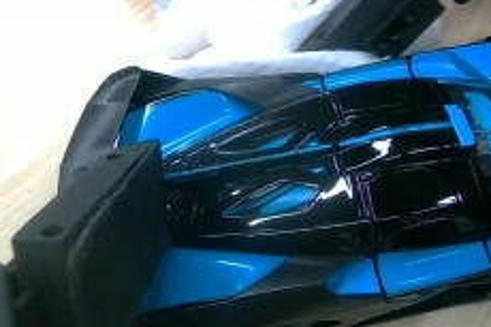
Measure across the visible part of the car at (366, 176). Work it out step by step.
Real span ≈ 6.1 cm
Endpoints: (357, 67), (380, 320)
Apparent span = sqrt((380 - 357)^2 + (320 - 67)^2) = 254 px
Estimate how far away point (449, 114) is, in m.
0.107
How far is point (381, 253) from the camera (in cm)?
9.5
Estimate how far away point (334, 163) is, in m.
0.101
